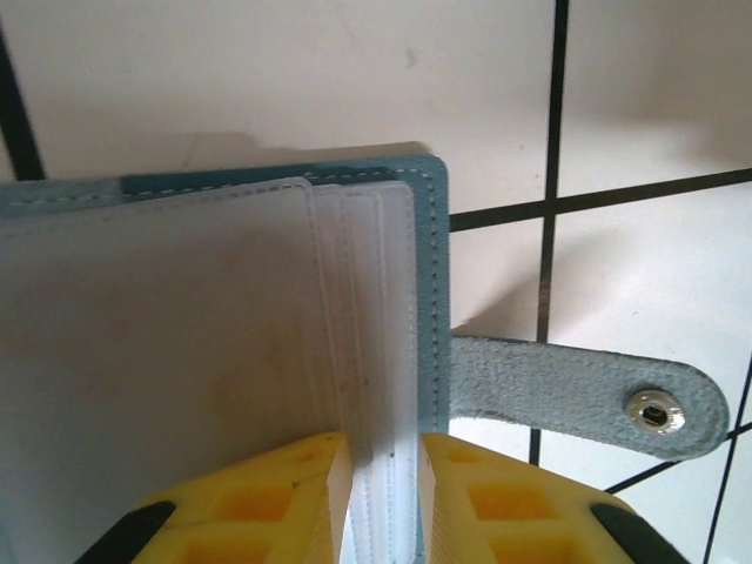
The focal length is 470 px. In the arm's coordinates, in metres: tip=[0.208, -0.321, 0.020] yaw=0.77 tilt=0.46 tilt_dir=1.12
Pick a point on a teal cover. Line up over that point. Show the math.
Teal cover: at (438, 235)
Where the gripper would land: (372, 443)
Gap right in the image ~ 0.016 m
Gap up in the image ~ 0.043 m
Image right, in the arm's axes = (cos(yaw), sin(yaw)) = (cos(0.77), sin(0.77)) = (0.718, 0.696)
Image up, in the arm's axes = (-sin(yaw), cos(yaw)) = (-0.696, 0.718)
Move = gap right * image right + gap up * image up = 0.016 * (0.718, 0.696) + 0.043 * (-0.696, 0.718) = (-0.018, 0.042) m
New position = tip + move = (0.208, -0.321) + (-0.018, 0.042) = (0.190, -0.279) m
Length of the move = sqrt((-0.018)**2 + 0.042**2) = 0.046 m
Already lined up (within 0.02 m)? 0.046 >= 0.02, so no
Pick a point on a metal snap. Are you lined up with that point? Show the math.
Metal snap: at (655, 411)
Where the gripper would land: (372, 443)
Gap right in the image ~ 0.052 m
Gap up in the image ~ 0.008 m
Image right, in the arm's axes = (cos(yaw), sin(yaw)) = (cos(0.77), sin(0.77)) = (0.718, 0.696)
Image up, in the arm's axes = (-sin(yaw), cos(yaw)) = (-0.696, 0.718)
Move = gap right * image right + gap up * image up = 0.052 * (0.718, 0.696) + 0.008 * (-0.696, 0.718) = (0.032, 0.042) m
New position = tip + move = (0.208, -0.321) + (0.032, 0.042) = (0.240, -0.279) m
Length of the move = sqrt(0.032**2 + 0.042**2) = 0.053 m
Lined up (within 0.02 m)? 0.053 >= 0.02, so no
